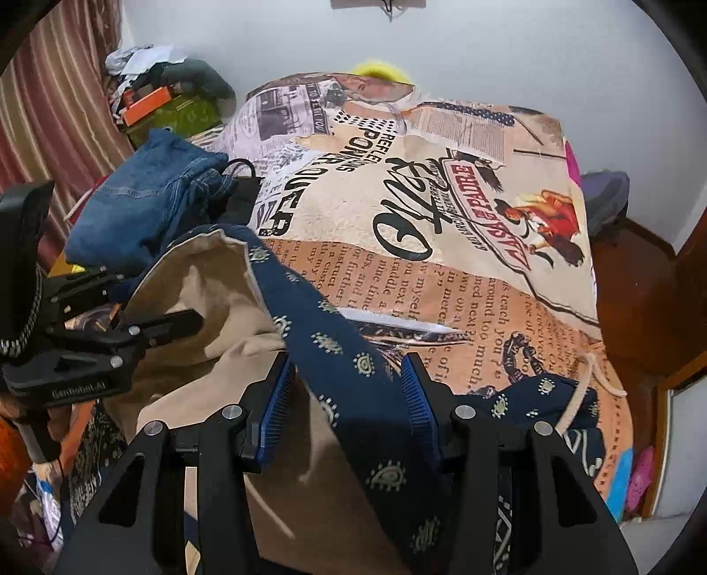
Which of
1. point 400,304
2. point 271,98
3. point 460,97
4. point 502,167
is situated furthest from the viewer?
point 460,97

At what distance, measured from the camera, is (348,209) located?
0.24 metres

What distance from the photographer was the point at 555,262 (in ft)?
0.81

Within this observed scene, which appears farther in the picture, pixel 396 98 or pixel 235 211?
pixel 396 98

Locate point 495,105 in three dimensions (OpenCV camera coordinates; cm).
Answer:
(32.4, -40.2, 41.7)

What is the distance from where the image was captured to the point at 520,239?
0.27m

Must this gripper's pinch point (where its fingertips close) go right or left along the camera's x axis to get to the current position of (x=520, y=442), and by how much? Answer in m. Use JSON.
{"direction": "right", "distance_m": 0.051}

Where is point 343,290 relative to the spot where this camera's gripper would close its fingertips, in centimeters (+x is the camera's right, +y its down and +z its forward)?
(-0.2, -3.8, 7.6)

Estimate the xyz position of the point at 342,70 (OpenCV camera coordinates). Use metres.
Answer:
(-0.010, -1.055, 0.981)

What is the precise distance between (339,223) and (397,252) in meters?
0.06

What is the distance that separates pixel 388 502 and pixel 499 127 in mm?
573

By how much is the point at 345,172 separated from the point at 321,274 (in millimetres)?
149

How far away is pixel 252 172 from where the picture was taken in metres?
0.41

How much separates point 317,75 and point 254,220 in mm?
462

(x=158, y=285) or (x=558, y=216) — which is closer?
(x=158, y=285)

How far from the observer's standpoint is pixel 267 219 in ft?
0.94

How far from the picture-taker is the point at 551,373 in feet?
0.43

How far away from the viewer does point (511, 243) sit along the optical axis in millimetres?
243

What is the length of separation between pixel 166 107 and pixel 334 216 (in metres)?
1.46

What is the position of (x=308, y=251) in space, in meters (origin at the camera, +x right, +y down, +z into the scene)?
(-0.032, -0.036, 0.238)

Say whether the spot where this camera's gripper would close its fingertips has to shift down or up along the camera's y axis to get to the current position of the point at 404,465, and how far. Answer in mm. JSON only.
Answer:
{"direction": "down", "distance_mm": 21}

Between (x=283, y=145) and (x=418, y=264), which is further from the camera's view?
(x=283, y=145)

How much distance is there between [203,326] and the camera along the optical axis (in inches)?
6.09

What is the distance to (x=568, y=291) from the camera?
0.727 feet

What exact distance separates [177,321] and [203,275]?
33 mm

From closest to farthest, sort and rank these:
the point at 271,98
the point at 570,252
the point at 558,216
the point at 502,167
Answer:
1. the point at 570,252
2. the point at 558,216
3. the point at 502,167
4. the point at 271,98

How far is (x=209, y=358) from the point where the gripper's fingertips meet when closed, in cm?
9.7
